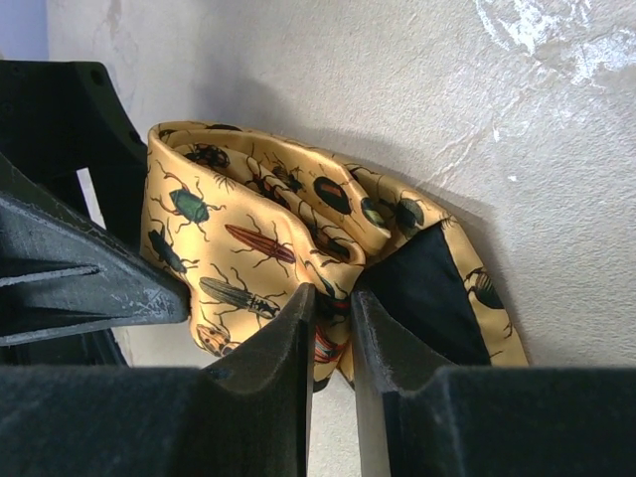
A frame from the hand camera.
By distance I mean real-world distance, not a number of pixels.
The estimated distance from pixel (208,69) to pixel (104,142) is 6 centimetres.
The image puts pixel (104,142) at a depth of 21 centimetres.
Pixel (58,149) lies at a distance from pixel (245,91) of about 9 centimetres.
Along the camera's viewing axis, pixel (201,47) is 23 centimetres out.
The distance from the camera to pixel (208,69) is 23 centimetres.
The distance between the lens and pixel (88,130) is 21 centimetres.
